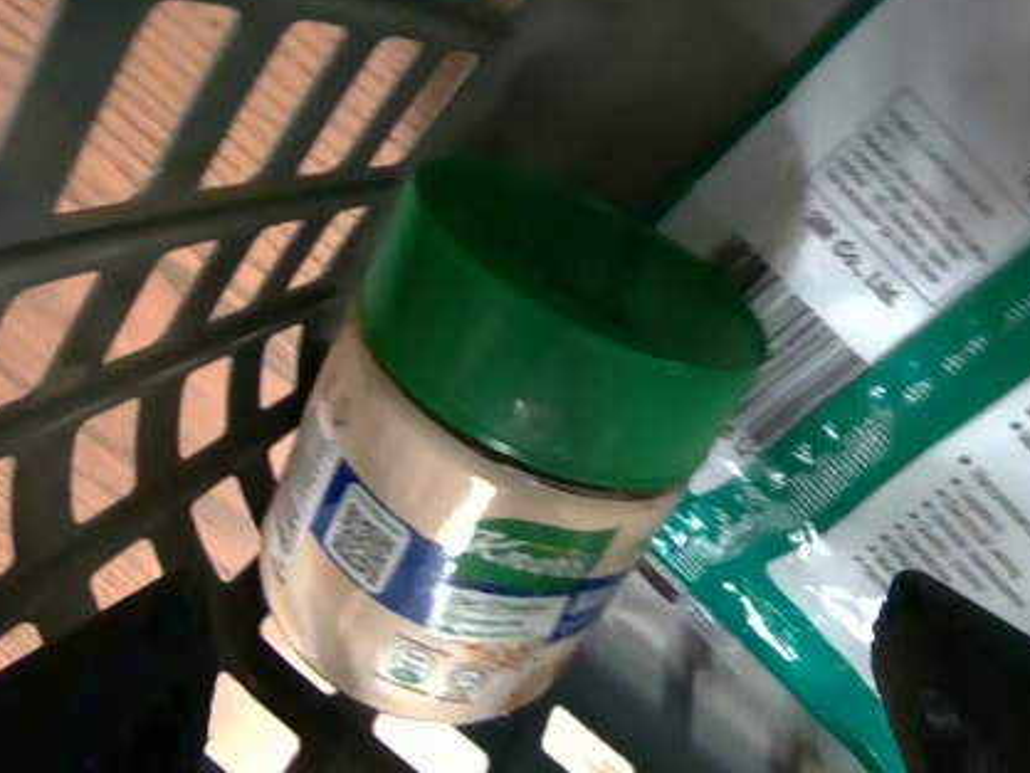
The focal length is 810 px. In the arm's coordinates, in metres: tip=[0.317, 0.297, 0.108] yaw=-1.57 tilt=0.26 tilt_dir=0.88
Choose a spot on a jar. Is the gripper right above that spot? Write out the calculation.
Jar: pixel (547, 351)
Going straight down, the gripper lands at: (563, 523)
Offset right in the picture: about -0.002 m
Offset up in the picture: about 0.026 m
Picture right, in the arm's axes = (cos(yaw), sin(yaw)) = (cos(-1.57), sin(-1.57)) = (0.001, -1.000)
Picture up, in the arm's axes = (-sin(yaw), cos(yaw)) = (1.000, 0.001)
Move = offset right * picture right + offset up * picture up = -0.002 * (0.001, -1.000) + 0.026 * (1.000, 0.001) = (0.026, 0.002) m
Target = tip + move = (0.317, 0.297) + (0.026, 0.002) = (0.343, 0.299) m
Distance to move = sqrt(0.026^2 + 0.002^2) = 0.026 m
Lined up (within 0.02 m)? 0.026 >= 0.02, so no
